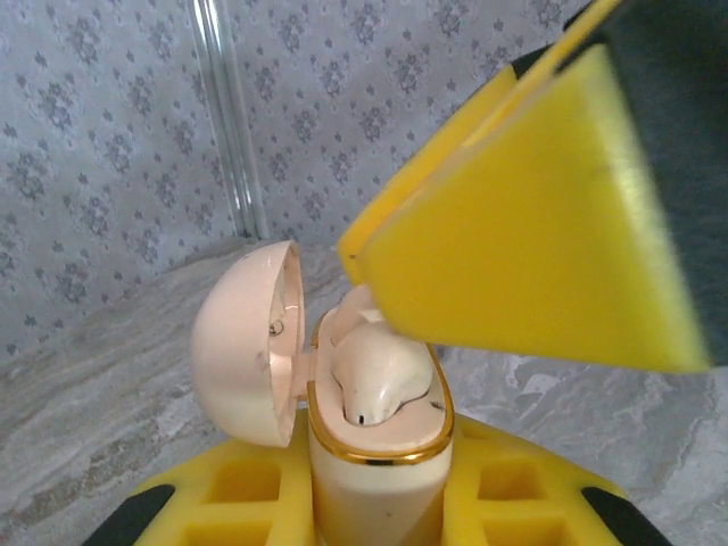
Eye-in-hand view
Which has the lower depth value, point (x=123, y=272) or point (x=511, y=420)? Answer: point (x=511, y=420)
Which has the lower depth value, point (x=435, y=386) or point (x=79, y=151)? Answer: point (x=435, y=386)
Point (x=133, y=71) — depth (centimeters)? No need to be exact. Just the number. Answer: 58
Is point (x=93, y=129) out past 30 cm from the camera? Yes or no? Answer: yes
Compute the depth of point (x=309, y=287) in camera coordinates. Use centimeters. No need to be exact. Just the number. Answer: 54
